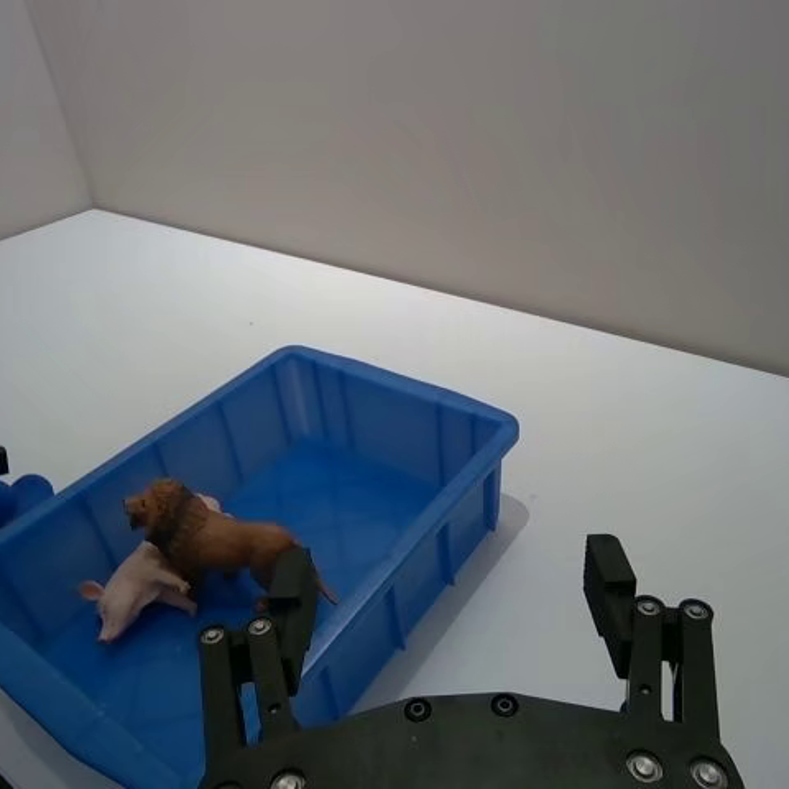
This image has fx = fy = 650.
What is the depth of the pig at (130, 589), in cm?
31.7
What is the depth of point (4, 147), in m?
0.774
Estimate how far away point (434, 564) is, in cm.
32.8
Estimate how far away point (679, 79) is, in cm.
43.9
